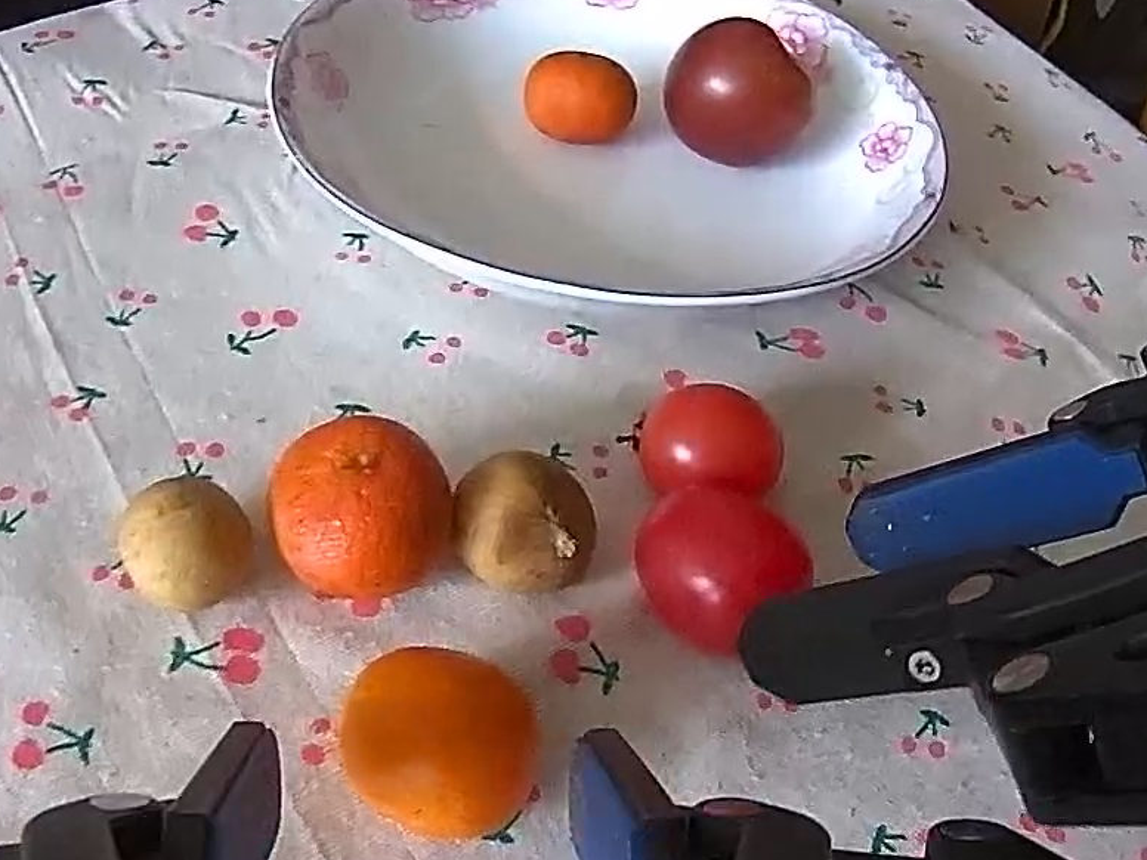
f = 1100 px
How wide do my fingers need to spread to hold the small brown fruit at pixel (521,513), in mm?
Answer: That'd be about 27 mm.
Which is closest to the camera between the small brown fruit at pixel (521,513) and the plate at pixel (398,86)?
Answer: the small brown fruit
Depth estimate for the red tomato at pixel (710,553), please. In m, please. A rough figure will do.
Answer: Somewhere near 0.20 m.
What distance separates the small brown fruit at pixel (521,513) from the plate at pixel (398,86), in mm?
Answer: About 163 mm.
